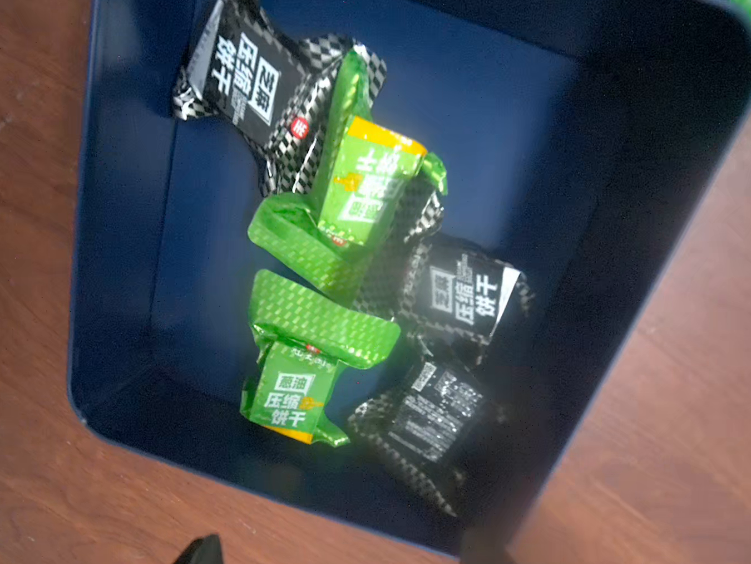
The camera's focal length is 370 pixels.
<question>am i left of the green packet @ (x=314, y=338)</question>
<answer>no</answer>
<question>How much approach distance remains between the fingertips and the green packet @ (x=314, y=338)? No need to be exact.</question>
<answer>4 inches</answer>
